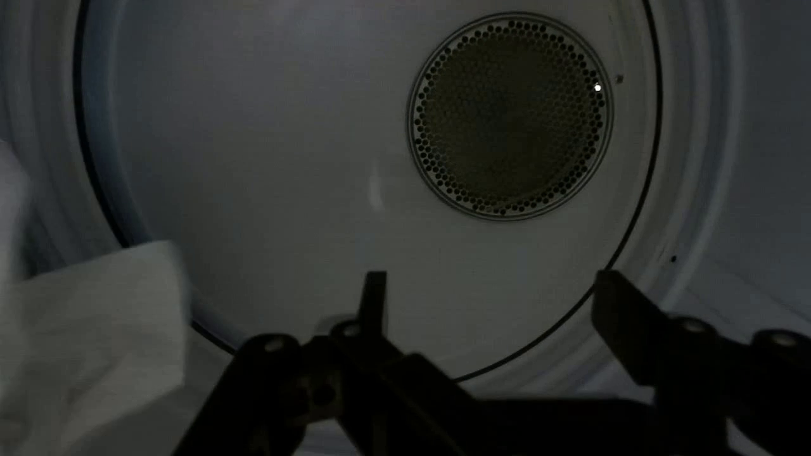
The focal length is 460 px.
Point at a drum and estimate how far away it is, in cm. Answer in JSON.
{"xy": [702, 114], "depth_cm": 41.1}
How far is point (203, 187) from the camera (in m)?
0.461
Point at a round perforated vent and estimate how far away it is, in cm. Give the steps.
Pixel: (507, 118)
Opposite edges: (407, 121), (614, 111)
Span in pixels = sqrt((614 - 407)**2 + (121 - 111)**2) = 207 px
True span ~ 20.2 cm
Distance from the camera = focal length * true span / span in pixels = 460 * 20.2 / 207 = 44.9 cm
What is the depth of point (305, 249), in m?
0.496
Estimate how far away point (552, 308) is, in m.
0.505
